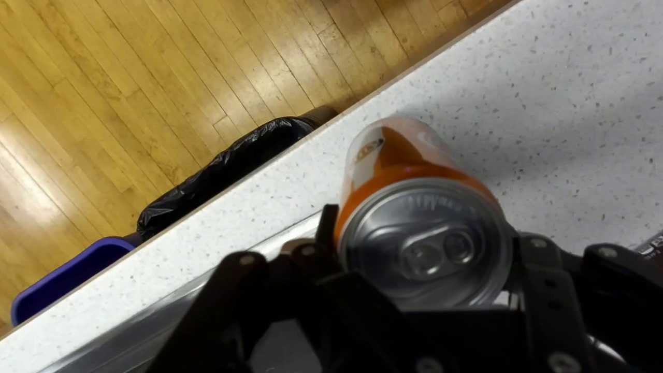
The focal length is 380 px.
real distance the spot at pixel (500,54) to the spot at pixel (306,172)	0.13 m
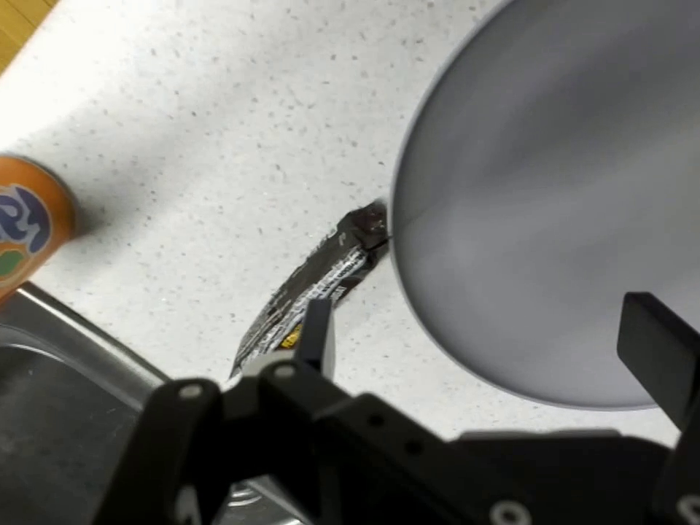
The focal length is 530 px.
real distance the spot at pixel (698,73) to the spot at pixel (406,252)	0.16 m
